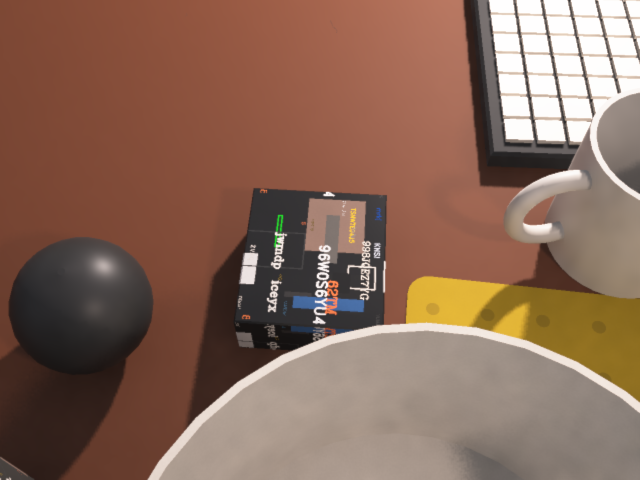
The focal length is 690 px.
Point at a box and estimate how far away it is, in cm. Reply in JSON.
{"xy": [310, 267], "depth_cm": 34.9}
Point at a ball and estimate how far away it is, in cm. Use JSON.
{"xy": [80, 305], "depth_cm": 30.4}
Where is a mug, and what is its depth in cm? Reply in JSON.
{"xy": [597, 207], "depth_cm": 33.4}
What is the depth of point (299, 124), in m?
0.442
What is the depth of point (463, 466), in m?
0.323
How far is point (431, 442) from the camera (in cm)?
32.9
